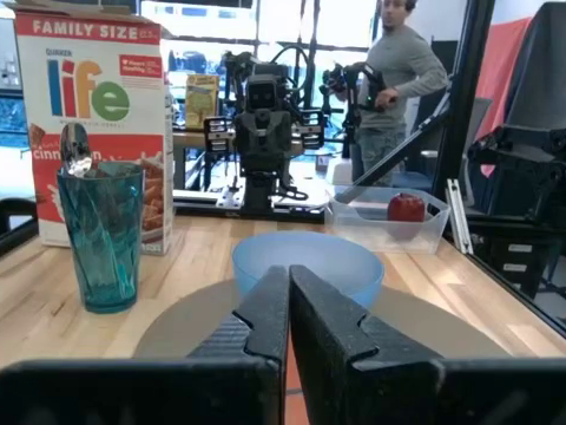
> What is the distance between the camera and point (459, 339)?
43.2 cm
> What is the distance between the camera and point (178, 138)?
194.2 cm
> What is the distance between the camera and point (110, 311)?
41.4 cm
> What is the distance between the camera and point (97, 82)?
47.9 cm
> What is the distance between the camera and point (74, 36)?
45.6 cm
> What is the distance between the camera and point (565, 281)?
266.6 cm
